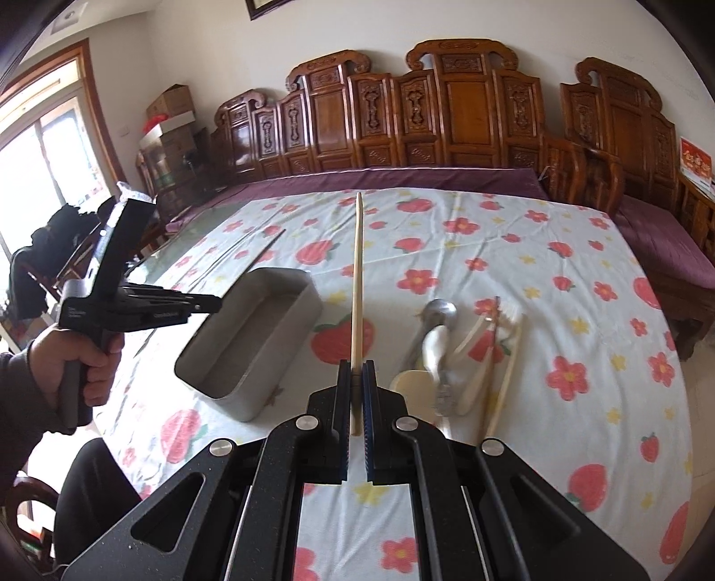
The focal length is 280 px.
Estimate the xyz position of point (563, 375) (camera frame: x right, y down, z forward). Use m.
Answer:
(0.225, 0.080, 0.228)

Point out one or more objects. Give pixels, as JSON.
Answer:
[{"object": "pale chopstick", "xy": [356, 286]}]

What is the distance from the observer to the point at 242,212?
0.811 m

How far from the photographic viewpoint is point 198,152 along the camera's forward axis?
1.487 meters

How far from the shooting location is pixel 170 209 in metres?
1.485

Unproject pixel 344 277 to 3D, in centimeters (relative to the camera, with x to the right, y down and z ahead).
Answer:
(-1.7, -3.7, 42.9)

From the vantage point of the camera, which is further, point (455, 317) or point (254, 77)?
point (254, 77)

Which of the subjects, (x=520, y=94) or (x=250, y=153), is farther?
(x=250, y=153)

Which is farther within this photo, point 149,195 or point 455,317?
point 149,195

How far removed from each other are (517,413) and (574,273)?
10.41 inches

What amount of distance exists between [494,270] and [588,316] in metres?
0.161

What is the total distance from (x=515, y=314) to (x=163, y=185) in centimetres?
217.9

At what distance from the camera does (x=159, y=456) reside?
241mm

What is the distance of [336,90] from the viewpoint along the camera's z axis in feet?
3.654

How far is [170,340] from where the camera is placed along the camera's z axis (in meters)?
0.406

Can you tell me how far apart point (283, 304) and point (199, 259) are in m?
0.375

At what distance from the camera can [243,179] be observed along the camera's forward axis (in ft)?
5.471

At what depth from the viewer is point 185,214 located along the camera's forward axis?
1431 millimetres
